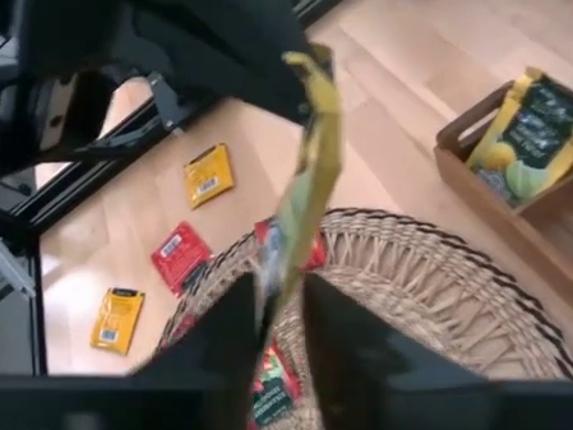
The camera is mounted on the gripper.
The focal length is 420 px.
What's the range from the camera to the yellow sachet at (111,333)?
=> ~19.6 inches
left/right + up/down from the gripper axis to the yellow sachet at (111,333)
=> left by 6.6 inches, down by 9.5 inches
